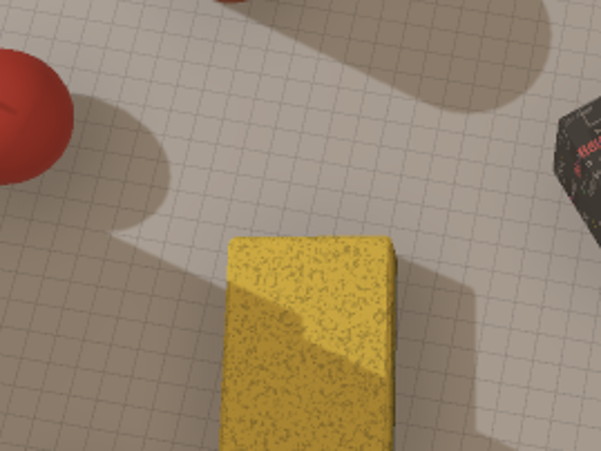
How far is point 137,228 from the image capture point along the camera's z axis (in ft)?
2.275

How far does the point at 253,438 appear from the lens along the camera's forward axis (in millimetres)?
628

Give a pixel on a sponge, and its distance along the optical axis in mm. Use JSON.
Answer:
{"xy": [309, 367], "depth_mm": 633}

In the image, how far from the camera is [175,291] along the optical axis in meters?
0.684

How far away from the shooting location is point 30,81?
2.177 feet
